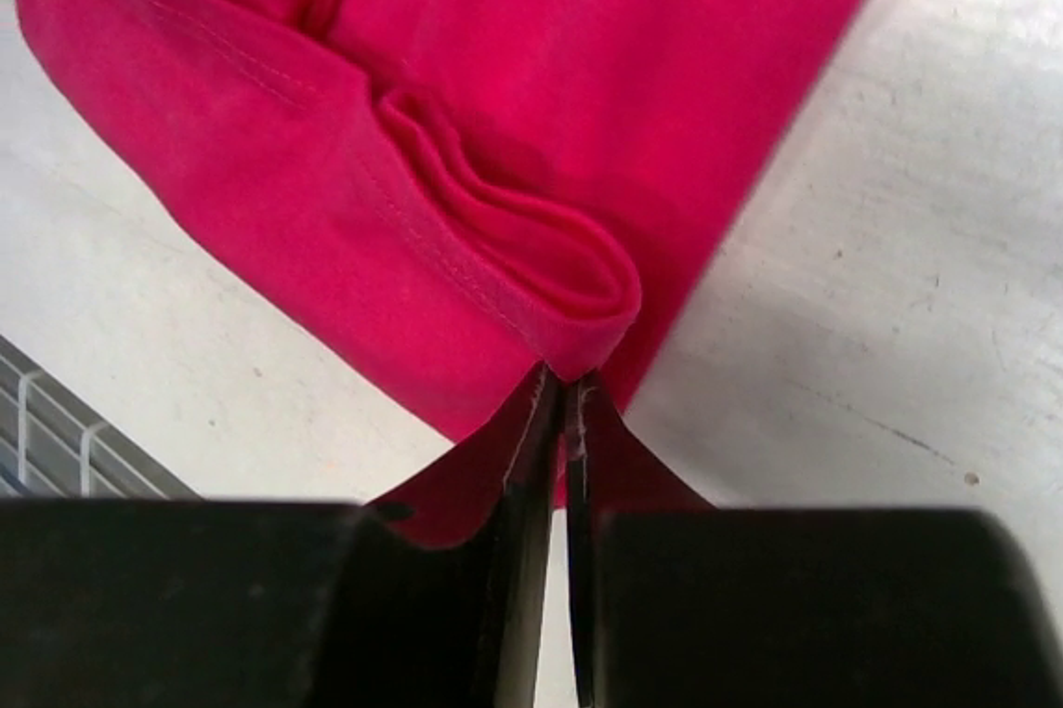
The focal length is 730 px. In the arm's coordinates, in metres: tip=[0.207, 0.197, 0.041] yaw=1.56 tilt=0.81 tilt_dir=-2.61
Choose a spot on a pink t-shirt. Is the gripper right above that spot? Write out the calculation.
Pink t-shirt: at (560, 12)
Where the gripper would land: (623, 348)
Error right in the picture ≈ -0.013 m
Error up in the picture ≈ 0.075 m
Picture right, in the arm's axes = (cos(yaw), sin(yaw)) = (cos(1.56), sin(1.56)) = (0.011, 1.000)
Picture up, in the arm's axes = (-sin(yaw), cos(yaw)) = (-1.000, 0.011)
Move = error right × picture right + error up × picture up = -0.013 × (0.011, 1.000) + 0.075 × (-1.000, 0.011) = (-0.075, -0.012) m
Target = tip + move = (0.207, 0.197) + (-0.075, -0.012) = (0.132, 0.185) m
Length of the move = √((-0.075)² + (-0.012)²) = 0.076 m
Lined up (within 0.02 m)? 0.076 ≥ 0.02, so no
